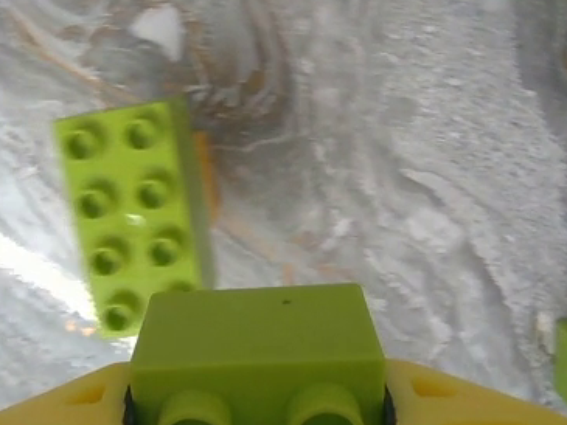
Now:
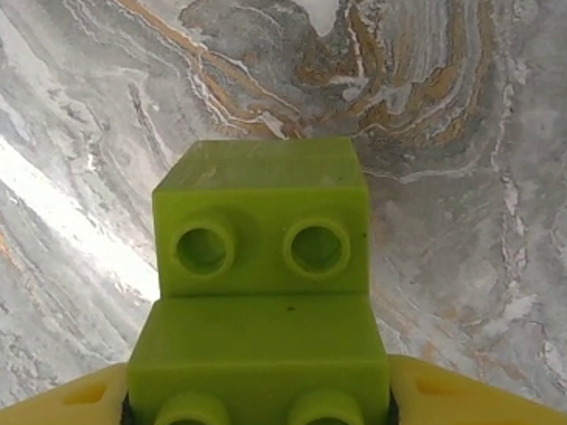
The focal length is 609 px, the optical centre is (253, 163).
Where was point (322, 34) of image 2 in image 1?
[174, 60]
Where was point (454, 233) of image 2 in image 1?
[286, 181]
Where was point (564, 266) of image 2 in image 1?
[365, 193]
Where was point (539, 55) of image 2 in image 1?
[316, 53]
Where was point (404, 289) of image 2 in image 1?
[261, 226]
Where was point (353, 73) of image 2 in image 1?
[198, 82]
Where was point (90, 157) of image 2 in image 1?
[31, 165]
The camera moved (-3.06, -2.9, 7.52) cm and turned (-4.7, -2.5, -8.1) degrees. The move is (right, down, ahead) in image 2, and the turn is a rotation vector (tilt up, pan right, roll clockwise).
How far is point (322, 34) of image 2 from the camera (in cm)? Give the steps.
Same point in image 1: (174, 60)
Lens distortion: small
Without the rotation = (174, 60) rotated by (4.7, 2.5, 8.1) degrees = (219, 0)
Disparity in x = 219 - 322 = -103 px
Pixels from centre = 219 - 253 = -34 px
Depth = (focal length * move right - pixels from centre * move ahead) / disparity = (609 * (-3.06) - (-34) * 7.52) / (-103) = (-1863.54 - (-255.68)) / (-103) = -1607.86 / (-103) = 15.6 cm
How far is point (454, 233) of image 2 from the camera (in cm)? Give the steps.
Same point in image 1: (286, 181)
Lens distortion: small
Without the rotation = (286, 181) rotated by (4.7, 2.5, 8.1) degrees = (313, 138)
Disparity in x = 313 - 454 = -141 px
Pixels from centre = 313 - 253 = 60 px
Depth = (focal length * move right - pixels from centre * move ahead) / disparity = (609 * (-3.06) - 60 * 7.52) / (-141) = (-1863.54 - 451.2) / (-141) = -2314.74 / (-141) = 16.4 cm
